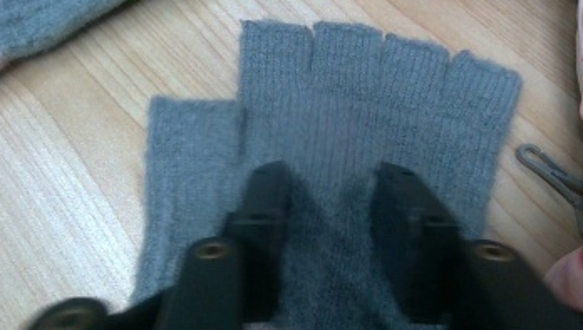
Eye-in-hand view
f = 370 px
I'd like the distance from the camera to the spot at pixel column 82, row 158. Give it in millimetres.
123
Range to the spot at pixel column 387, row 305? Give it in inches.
3.4
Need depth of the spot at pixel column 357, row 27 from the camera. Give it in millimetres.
115
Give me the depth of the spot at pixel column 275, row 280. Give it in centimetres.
6.9
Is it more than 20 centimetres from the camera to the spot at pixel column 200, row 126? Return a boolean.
False
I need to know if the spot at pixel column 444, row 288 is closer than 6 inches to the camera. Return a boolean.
True
